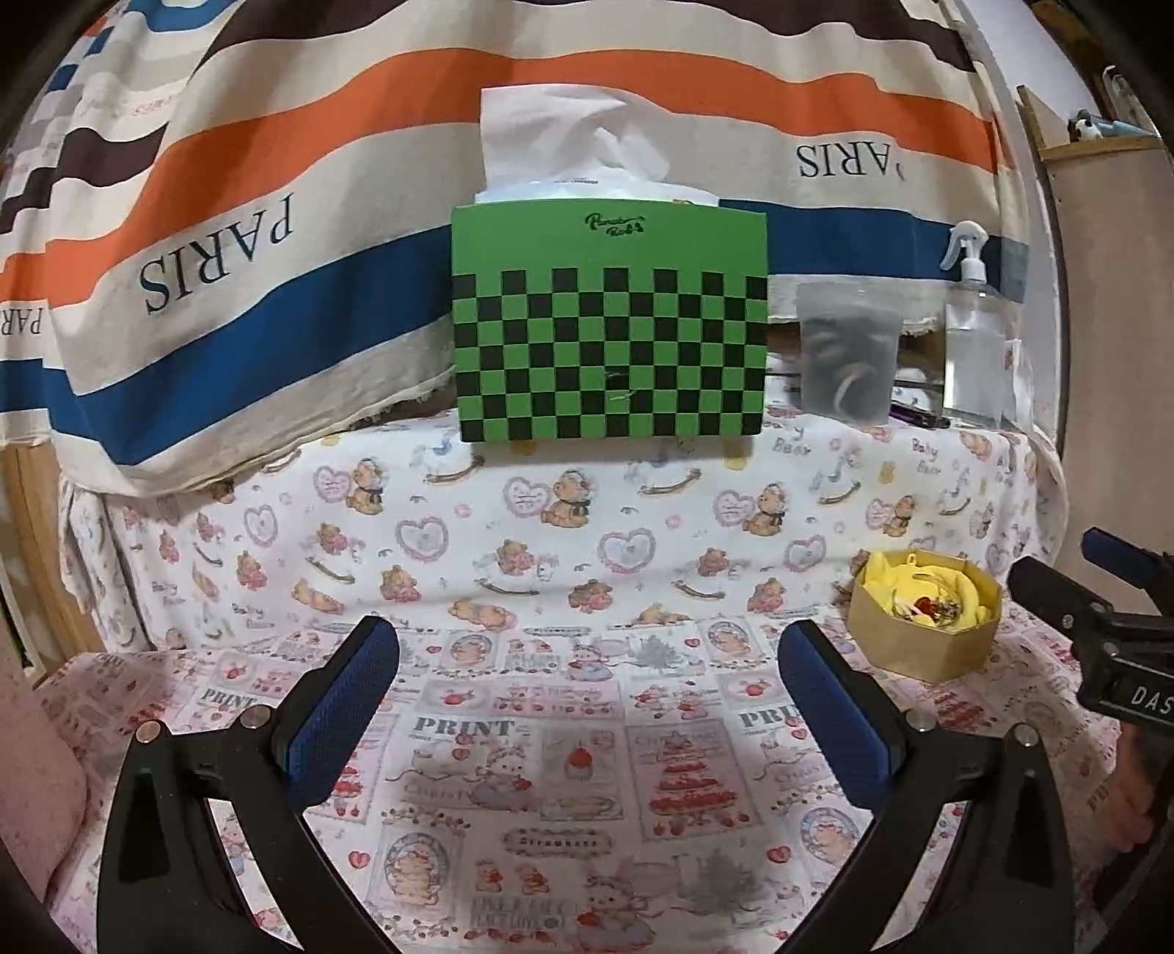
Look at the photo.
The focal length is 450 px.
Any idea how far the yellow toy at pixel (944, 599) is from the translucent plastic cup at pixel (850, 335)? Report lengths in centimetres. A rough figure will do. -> 21
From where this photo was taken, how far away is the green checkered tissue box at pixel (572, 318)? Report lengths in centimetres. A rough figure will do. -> 22
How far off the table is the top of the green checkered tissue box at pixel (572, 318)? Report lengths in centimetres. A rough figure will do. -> 26
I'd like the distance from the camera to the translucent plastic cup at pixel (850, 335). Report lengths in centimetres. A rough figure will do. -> 27
